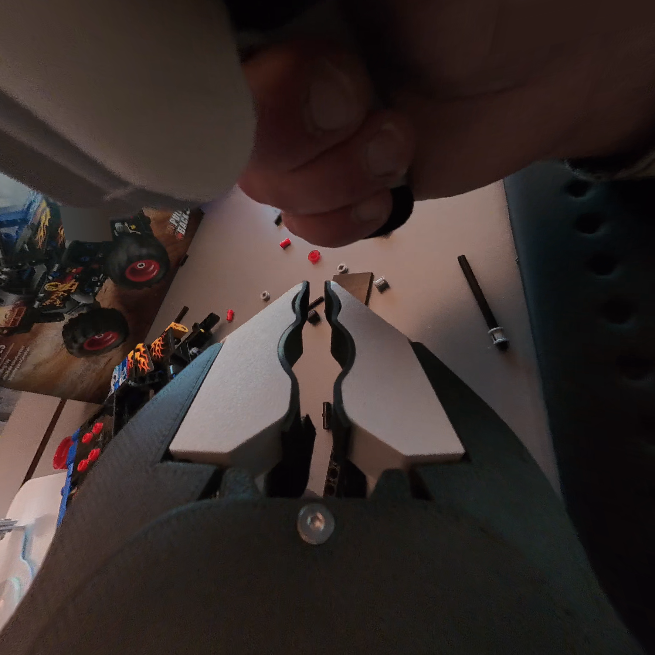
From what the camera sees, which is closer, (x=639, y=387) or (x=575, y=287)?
(x=639, y=387)

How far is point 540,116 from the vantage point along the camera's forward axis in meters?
0.086

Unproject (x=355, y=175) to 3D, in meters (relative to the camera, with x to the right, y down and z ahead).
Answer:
(0.007, -0.041, 0.079)

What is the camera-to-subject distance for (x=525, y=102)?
8.2cm

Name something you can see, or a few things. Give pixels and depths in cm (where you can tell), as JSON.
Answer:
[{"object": "small black pin", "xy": [312, 306]}, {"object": "long black axle", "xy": [479, 299], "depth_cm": 16.5}]

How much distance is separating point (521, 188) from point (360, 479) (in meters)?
0.182

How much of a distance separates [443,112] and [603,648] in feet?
0.367

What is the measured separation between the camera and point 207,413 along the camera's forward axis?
0.072 m

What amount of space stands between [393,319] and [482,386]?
6.3 cm

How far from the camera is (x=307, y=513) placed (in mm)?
52

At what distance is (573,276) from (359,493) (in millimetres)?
146

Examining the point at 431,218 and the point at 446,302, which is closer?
the point at 446,302

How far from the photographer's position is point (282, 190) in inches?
3.37

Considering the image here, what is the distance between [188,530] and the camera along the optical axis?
0.160ft

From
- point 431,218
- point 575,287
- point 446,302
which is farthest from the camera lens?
point 431,218

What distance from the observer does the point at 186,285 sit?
1.113 ft

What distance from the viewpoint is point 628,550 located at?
99 millimetres

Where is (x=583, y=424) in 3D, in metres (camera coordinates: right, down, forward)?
(0.095, 0.036, 0.117)
